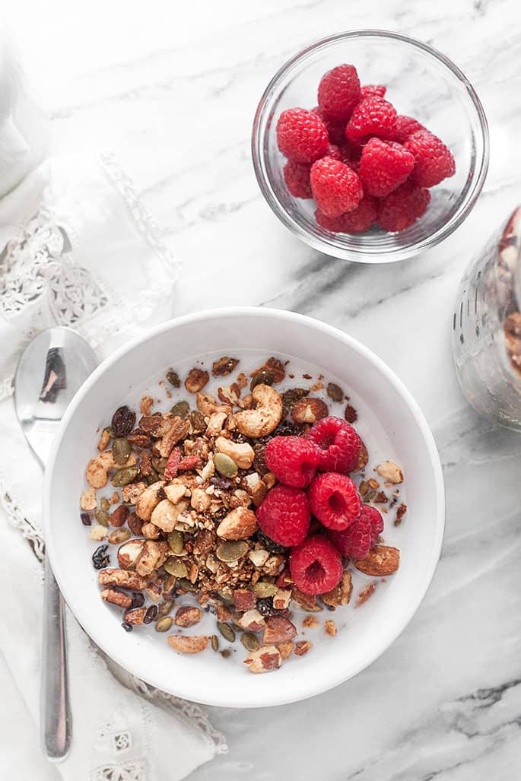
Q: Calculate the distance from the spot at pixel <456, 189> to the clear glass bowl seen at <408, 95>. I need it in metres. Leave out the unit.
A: 0.044
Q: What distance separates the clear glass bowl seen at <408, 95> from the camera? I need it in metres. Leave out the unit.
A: 0.466
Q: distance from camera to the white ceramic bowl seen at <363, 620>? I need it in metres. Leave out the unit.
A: 0.442
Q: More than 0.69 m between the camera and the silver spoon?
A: nope
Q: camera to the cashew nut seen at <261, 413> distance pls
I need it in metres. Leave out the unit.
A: 0.435
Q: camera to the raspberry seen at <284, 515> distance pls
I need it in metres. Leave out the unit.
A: 0.413
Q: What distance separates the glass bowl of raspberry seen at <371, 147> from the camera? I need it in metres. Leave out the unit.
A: 0.421
